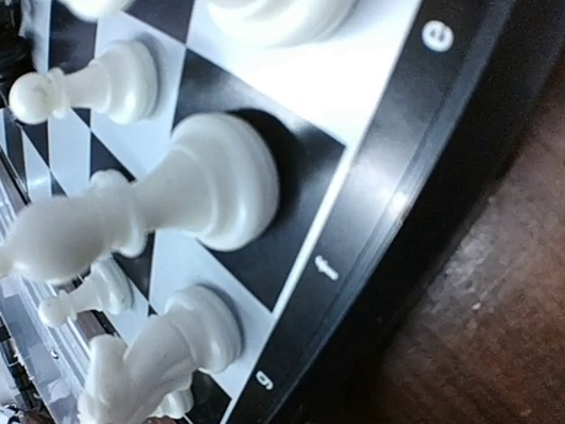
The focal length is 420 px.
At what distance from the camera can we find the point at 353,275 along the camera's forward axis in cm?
6.2

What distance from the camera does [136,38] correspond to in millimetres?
82

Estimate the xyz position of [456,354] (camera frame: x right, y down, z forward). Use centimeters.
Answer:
(3.0, 2.4, 6.3)

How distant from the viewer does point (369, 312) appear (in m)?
0.064

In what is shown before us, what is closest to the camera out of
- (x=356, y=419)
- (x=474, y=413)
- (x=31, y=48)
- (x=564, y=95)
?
(x=564, y=95)

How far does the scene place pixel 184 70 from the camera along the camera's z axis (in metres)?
0.075

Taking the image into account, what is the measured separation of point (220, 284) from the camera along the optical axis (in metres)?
0.086

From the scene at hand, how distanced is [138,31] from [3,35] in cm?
8.8

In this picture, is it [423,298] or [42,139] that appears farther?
[42,139]

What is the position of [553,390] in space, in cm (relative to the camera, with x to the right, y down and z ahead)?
(4.3, 2.7, 5.2)

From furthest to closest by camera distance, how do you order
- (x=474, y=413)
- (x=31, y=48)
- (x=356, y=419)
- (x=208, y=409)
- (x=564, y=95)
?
(x=31, y=48)
(x=208, y=409)
(x=356, y=419)
(x=474, y=413)
(x=564, y=95)

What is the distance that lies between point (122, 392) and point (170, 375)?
11 mm

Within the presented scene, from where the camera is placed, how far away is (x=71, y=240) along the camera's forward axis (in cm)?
5.8

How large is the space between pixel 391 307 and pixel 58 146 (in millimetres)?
126

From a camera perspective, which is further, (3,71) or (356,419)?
(3,71)

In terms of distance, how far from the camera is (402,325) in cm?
6.9

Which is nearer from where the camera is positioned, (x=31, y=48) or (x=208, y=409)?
(x=208, y=409)

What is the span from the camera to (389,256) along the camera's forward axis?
0.058 meters

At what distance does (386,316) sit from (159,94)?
62mm

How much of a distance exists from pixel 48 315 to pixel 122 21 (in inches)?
3.52

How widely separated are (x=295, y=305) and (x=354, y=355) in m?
0.014

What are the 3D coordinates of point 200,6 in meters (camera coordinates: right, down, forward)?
(-0.014, -0.036, 0.067)

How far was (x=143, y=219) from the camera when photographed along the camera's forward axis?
63mm
